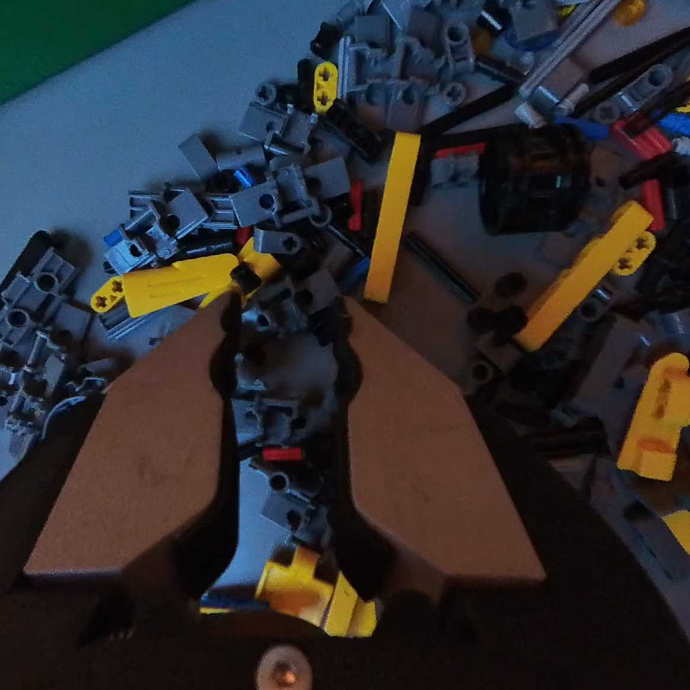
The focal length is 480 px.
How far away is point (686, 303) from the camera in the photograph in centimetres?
16.1

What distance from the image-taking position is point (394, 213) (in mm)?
156

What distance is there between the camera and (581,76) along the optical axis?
15.6cm

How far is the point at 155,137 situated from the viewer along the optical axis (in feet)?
0.53

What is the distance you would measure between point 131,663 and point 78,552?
0.066ft

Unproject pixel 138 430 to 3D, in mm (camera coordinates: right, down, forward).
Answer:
(-37, 15, 81)

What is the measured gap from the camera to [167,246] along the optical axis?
5.92 inches

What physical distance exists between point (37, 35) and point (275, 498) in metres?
0.17

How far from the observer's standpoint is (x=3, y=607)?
5.5 centimetres

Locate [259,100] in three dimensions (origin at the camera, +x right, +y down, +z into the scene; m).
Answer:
(-0.030, -0.082, 0.157)

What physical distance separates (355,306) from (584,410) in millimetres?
79

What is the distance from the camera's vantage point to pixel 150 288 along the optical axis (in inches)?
5.93

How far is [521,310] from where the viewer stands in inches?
6.23

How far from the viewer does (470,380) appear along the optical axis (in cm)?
16.0

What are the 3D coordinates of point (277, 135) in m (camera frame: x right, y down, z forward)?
(-0.023, -0.069, 0.155)
